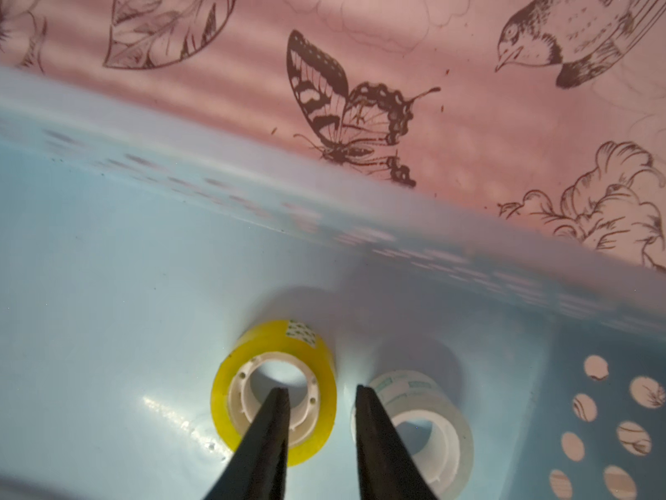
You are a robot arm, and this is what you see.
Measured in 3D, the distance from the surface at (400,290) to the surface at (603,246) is 0.097 metres.
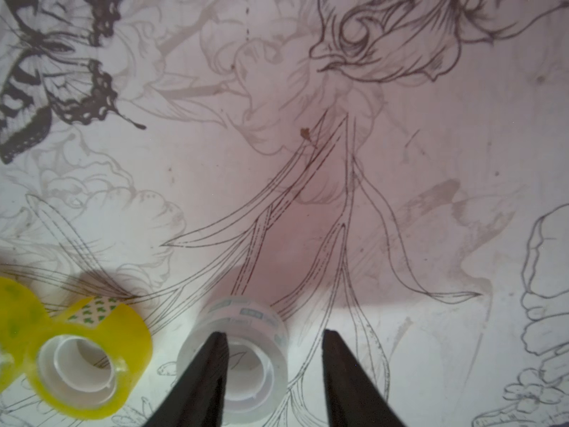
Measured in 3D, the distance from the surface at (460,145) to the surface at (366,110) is 0.038 metres.
